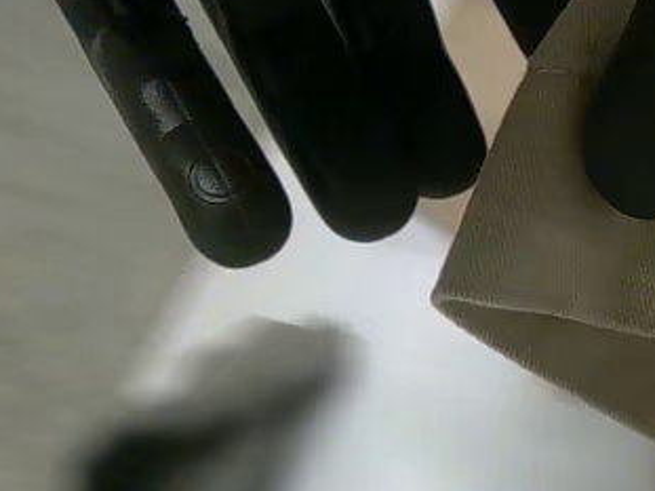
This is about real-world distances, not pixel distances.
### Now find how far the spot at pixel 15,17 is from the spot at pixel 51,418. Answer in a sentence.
In the real scene, the spot at pixel 51,418 and the spot at pixel 15,17 are separated by 29.3 cm, point to point.

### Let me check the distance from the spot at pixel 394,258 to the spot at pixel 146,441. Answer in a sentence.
From the spot at pixel 394,258 to the spot at pixel 146,441 it is 13.2 cm.

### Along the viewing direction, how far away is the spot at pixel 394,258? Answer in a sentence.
The distance between the lens and the spot at pixel 394,258 is 37.0 cm.

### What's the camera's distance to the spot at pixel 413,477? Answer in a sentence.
The camera is separated from the spot at pixel 413,477 by 29.2 cm.

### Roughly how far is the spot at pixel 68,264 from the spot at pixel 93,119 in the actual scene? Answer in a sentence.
In the real scene, the spot at pixel 68,264 and the spot at pixel 93,119 are separated by 11.1 cm, point to point.

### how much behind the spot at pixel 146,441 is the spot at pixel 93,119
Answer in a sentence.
The depth gap between the spot at pixel 146,441 and the farther spot at pixel 93,119 is 29.1 cm.

